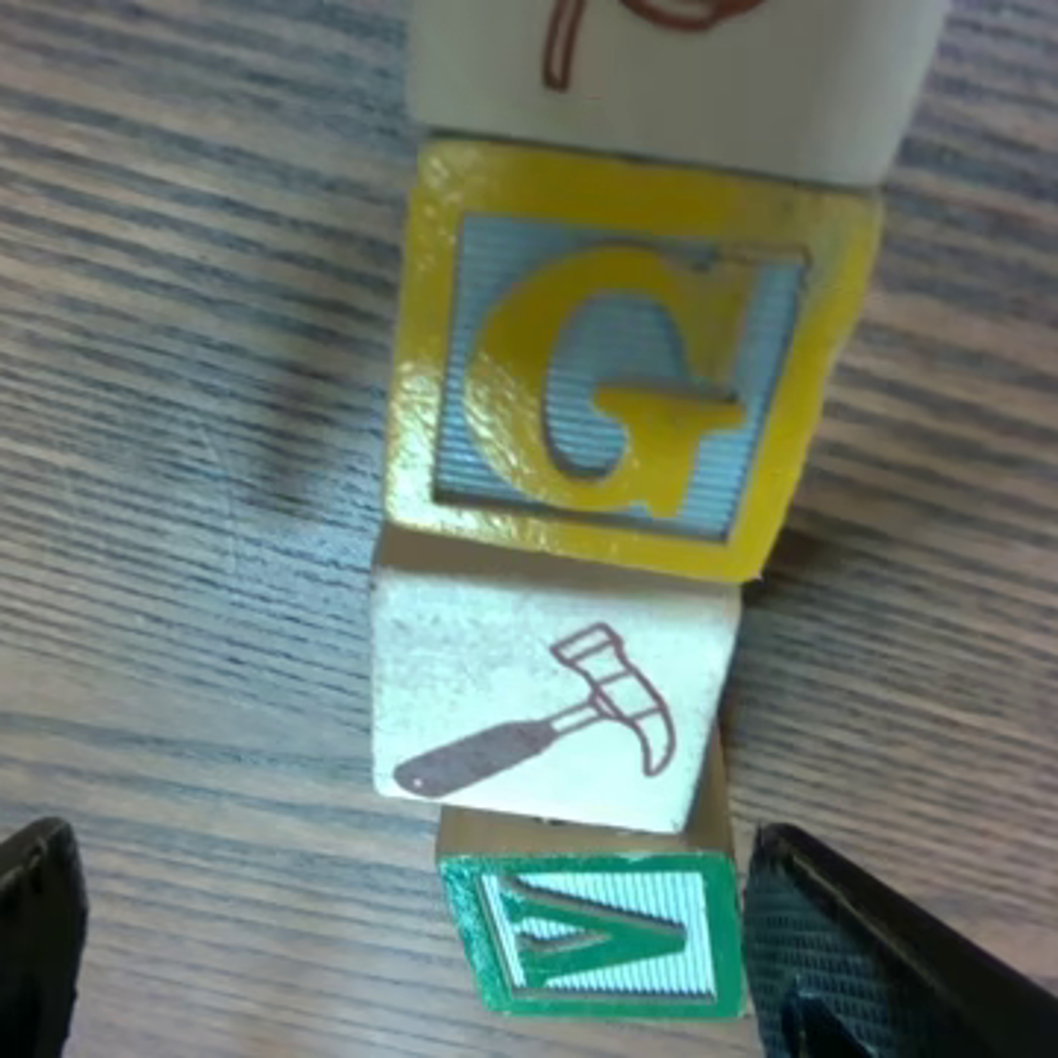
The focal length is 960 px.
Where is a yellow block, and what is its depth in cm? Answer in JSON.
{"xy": [674, 239], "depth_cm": 5.8}
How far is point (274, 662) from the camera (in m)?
0.128
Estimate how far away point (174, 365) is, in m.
0.105
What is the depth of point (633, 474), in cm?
6.8
